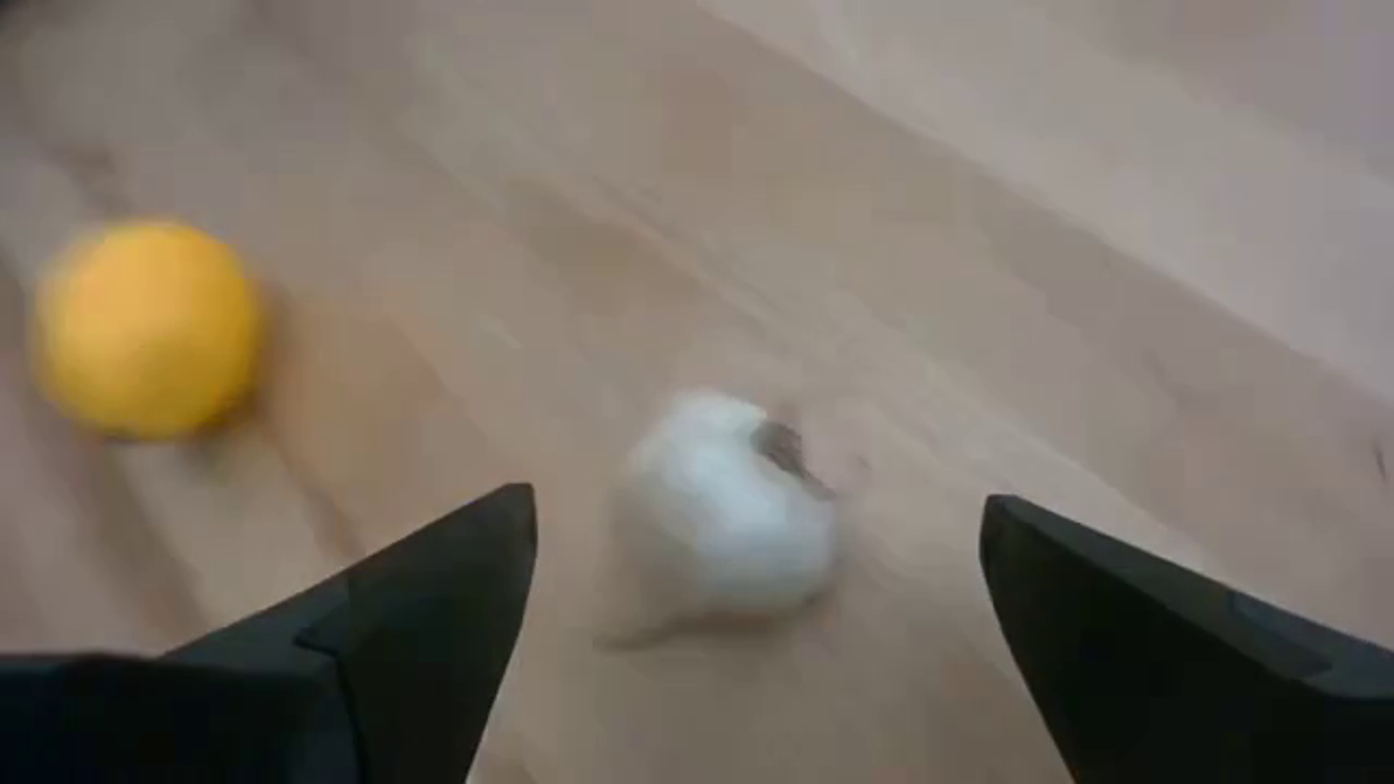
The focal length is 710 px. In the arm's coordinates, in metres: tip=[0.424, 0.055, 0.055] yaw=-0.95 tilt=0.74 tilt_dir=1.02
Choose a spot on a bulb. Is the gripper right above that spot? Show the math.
Bulb: pixel (724, 525)
Where the gripper would land: (820, 541)
Error right in the picture: about -0.016 m
Error up in the picture: about 0.002 m
Picture right, in the arm's axes = (cos(yaw), sin(yaw)) = (cos(-0.95), sin(-0.95)) = (0.582, -0.813)
Picture up, in the arm's axes = (-sin(yaw), cos(yaw)) = (0.813, 0.582)
Move = error right * picture right + error up * picture up = -0.016 * (0.582, -0.813) + 0.002 * (0.813, 0.582) = (-0.008, 0.014) m
New position = tip + move = (0.424, 0.055) + (-0.008, 0.014) = (0.416, 0.069) m
Distance to move = sqrt((-0.008)^2 + 0.014^2) = 0.016 m
Lined up (within 0.02 m)? 0.016 < 0.02, so yes
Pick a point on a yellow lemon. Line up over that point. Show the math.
Yellow lemon: pixel (144, 327)
Where the gripper would land: (820, 541)
Error right in the picture: about -0.174 m
Error up in the picture: about 0.058 m
Picture right, in the arm's axes = (cos(yaw), sin(yaw)) = (cos(-0.95), sin(-0.95)) = (0.582, -0.813)
Picture up, in the arm's axes = (-sin(yaw), cos(yaw)) = (0.813, 0.582)
Move = error right * picture right + error up * picture up = -0.174 * (0.582, -0.813) + 0.058 * (0.813, 0.582) = (-0.054, 0.175) m
New position = tip + move = (0.424, 0.055) + (-0.054, 0.175) = (0.370, 0.230) m
Distance to move = sqrt((-0.054)^2 + 0.175^2) = 0.183 m
Lined up already (within 0.02 m)? 0.183 >= 0.02, so no
